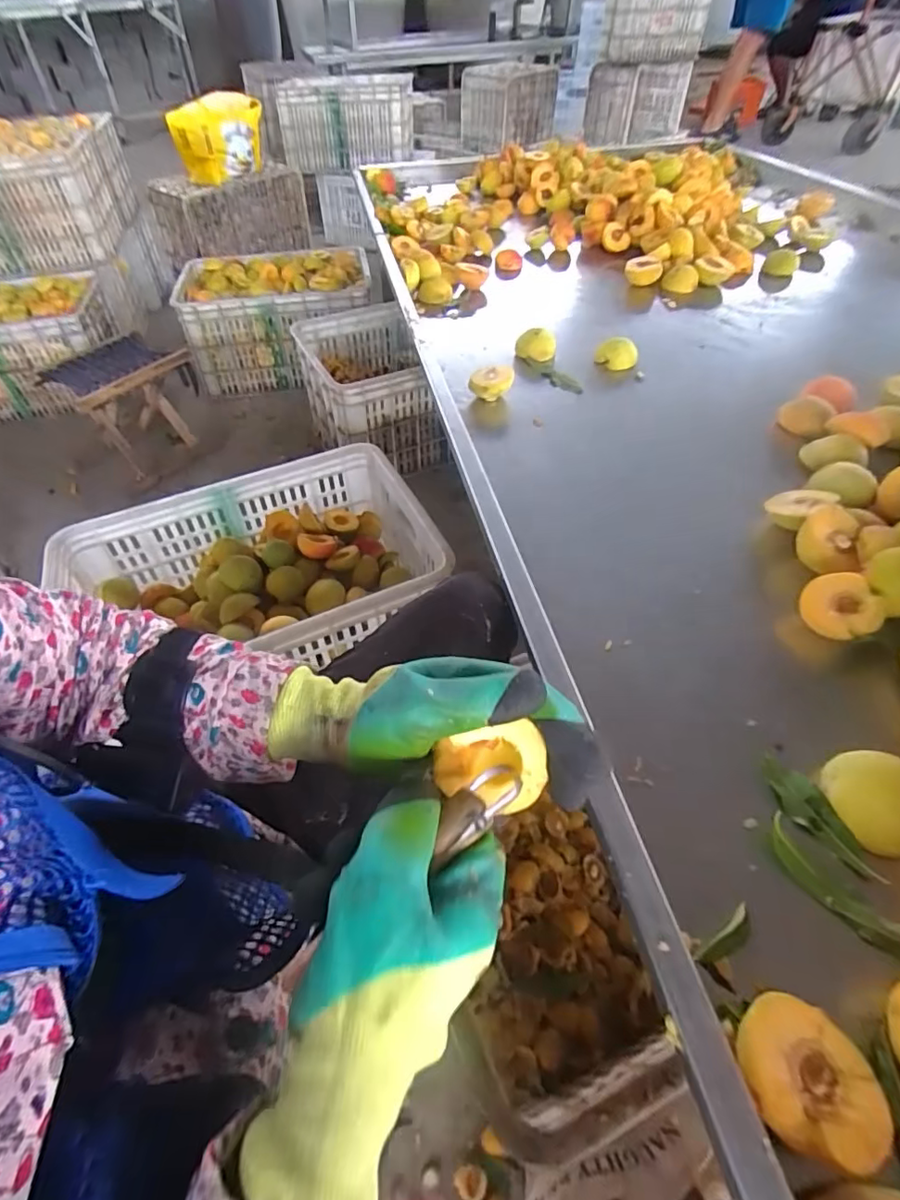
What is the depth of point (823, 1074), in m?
0.263
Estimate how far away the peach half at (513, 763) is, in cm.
30.1
